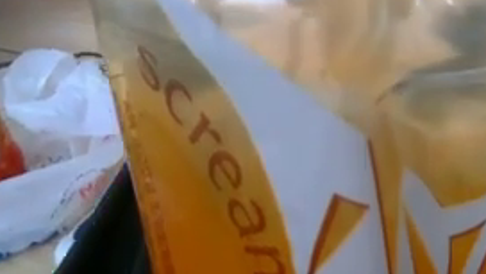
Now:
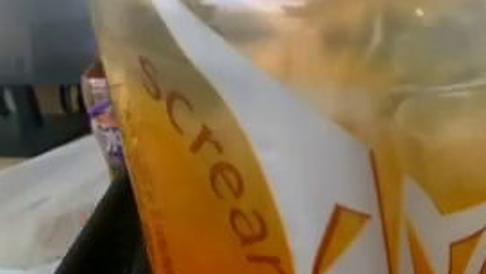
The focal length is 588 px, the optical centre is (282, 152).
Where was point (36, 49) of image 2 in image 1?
out of view
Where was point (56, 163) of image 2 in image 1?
out of view
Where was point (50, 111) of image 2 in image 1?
out of view
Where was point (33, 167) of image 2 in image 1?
out of view
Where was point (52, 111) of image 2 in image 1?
out of view
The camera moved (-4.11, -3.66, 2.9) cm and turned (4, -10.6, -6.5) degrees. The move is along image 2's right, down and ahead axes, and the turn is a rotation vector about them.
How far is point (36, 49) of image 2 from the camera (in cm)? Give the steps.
Same point in image 1: out of view, so can't triangulate
Depth by eye: about 95.0 cm
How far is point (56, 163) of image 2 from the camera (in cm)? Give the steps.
Same point in image 1: out of view, so can't triangulate
Depth by eye: about 64.2 cm
